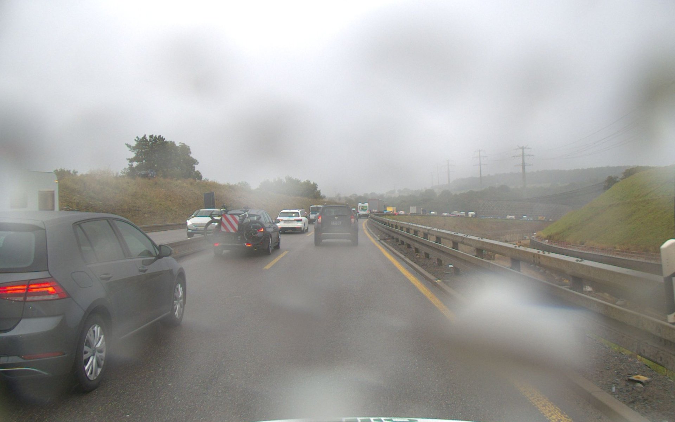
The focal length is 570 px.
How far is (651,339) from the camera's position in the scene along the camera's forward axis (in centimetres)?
395

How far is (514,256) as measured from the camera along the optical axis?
26.2 feet

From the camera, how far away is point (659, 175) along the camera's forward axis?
4012 mm

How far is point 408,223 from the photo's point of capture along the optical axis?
1963 centimetres

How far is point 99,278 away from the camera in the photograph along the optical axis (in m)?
4.83

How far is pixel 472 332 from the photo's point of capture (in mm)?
6902

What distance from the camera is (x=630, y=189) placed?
4078mm

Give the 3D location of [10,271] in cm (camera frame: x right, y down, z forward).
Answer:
(-219, 40, 375)

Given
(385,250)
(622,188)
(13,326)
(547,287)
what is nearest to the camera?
(13,326)

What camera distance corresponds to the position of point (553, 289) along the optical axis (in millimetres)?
5902

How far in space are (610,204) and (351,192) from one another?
1834cm

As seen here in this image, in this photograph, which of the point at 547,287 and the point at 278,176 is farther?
the point at 278,176

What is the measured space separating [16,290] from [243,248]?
13.4 m

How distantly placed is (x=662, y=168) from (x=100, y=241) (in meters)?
4.73

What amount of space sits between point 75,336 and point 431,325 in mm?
4482

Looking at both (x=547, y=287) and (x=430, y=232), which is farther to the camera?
(x=430, y=232)

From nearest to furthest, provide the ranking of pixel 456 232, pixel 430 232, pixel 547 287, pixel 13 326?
1. pixel 13 326
2. pixel 547 287
3. pixel 456 232
4. pixel 430 232

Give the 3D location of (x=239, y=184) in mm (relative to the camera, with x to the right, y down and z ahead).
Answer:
(-3023, -653, 16607)

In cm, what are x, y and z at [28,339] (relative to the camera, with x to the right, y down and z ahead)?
(-211, 84, 380)

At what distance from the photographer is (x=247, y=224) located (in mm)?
16769

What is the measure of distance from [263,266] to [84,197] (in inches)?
1489

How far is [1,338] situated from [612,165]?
4.28 metres

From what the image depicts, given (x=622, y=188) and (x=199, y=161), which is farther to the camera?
(x=199, y=161)
